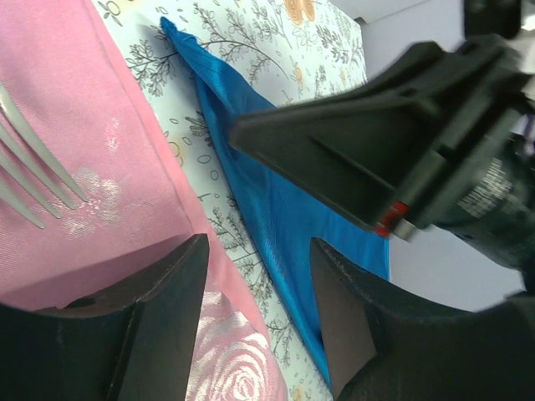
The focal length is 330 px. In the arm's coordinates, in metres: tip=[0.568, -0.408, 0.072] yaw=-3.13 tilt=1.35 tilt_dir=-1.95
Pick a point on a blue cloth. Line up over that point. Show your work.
Blue cloth: pixel (282, 216)
Spot straight below the gripper: (197, 247)
Error right in the image ≈ 0.084 m
Error up in the image ≈ 0.031 m
Image right, in the arm's axes = (cos(yaw), sin(yaw)) = (cos(-3.13), sin(-3.13)) = (-1.000, -0.012)
Image up, in the arm's axes = (-sin(yaw), cos(yaw)) = (0.012, -1.000)
Move = error right × image right + error up × image up = 0.084 × (-1.000, -0.012) + 0.031 × (0.012, -1.000) = (-0.084, -0.032) m
Target = tip + move = (0.568, -0.408) + (-0.084, -0.032) = (0.484, -0.440) m
Length of the move = √((-0.084)² + (-0.032)²) = 0.090 m
Lined up to begin with (within 0.02 m)? 0.090 ≥ 0.02, so no
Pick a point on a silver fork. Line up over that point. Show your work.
Silver fork: pixel (13, 116)
Spot straight below the gripper: (197, 247)
Error right in the image ≈ -0.089 m
Error up in the image ≈ 0.031 m
Image right, in the arm's axes = (cos(yaw), sin(yaw)) = (cos(-3.13), sin(-3.13)) = (-1.000, -0.012)
Image up, in the arm's axes = (-sin(yaw), cos(yaw)) = (0.012, -1.000)
Move = error right × image right + error up × image up = -0.089 × (-1.000, -0.012) + 0.031 × (0.012, -1.000) = (0.089, -0.030) m
Target = tip + move = (0.568, -0.408) + (0.089, -0.030) = (0.657, -0.438) m
Length of the move = √(0.089² + (-0.030)²) = 0.094 m
Lined up to begin with (within 0.02 m)? 0.094 ≥ 0.02, so no
